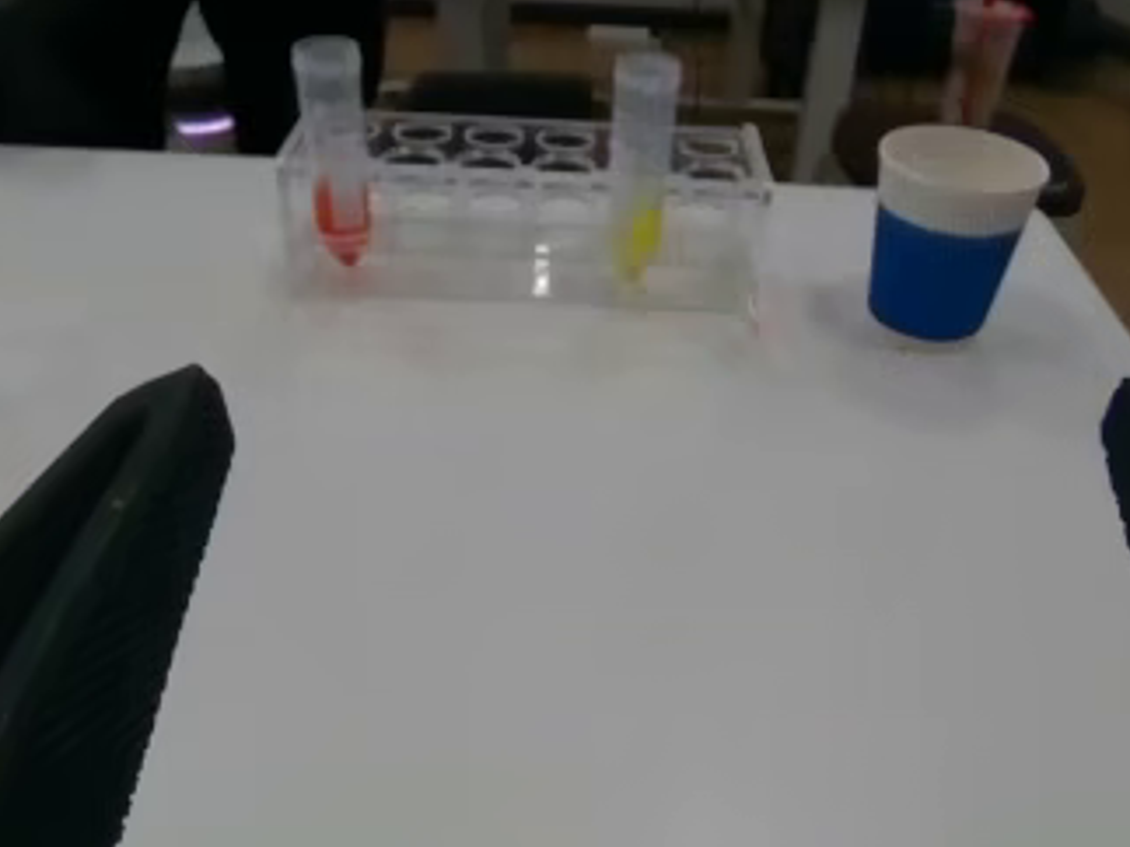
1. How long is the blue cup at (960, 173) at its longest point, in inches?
4
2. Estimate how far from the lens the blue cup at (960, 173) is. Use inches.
22
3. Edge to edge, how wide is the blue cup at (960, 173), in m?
0.06
